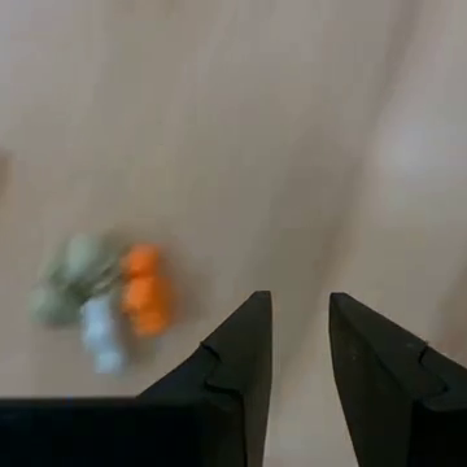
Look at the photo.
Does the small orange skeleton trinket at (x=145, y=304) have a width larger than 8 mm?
Yes.
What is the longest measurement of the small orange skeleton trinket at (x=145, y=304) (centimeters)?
3.8
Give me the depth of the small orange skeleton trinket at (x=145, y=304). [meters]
0.169
